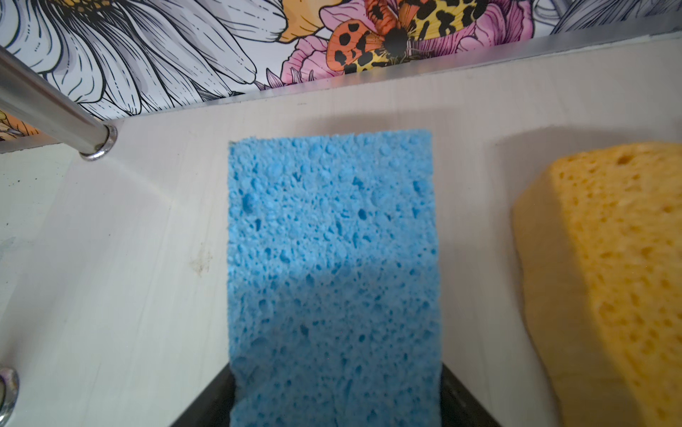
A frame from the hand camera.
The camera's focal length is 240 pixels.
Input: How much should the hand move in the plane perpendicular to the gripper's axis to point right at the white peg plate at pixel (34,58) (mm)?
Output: white peg plate not visible
